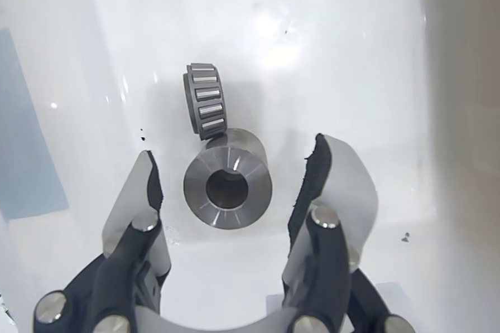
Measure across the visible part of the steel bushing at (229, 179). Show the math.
Actual size ≈ 3.7 cm
Edges: (183, 190), (268, 170)
Apparent size = √((268 - 183)² + (190 - 170)²) = 87 px
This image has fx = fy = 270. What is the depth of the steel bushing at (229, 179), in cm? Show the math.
Distance = focal length × actual size / apparent size = 270 × 3.7 / 87 = 11.5 cm
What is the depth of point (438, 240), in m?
0.156
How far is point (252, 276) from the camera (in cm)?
17.6
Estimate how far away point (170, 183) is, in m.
0.166
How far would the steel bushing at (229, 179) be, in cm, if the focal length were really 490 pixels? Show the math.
Distance = focal length × actual size / apparent size = 490 × 3.7 / 87 = 20.8 cm
